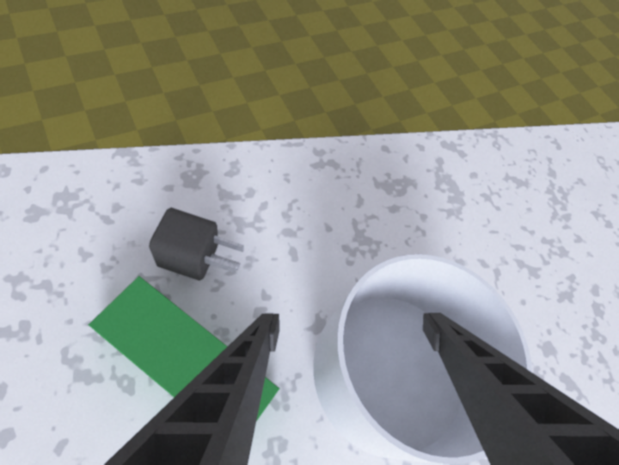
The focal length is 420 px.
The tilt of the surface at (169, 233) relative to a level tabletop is 0°.
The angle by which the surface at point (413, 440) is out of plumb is 90°.
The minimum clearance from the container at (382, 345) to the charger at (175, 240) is 2.2 inches.
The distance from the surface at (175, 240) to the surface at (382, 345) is 4.9 inches.
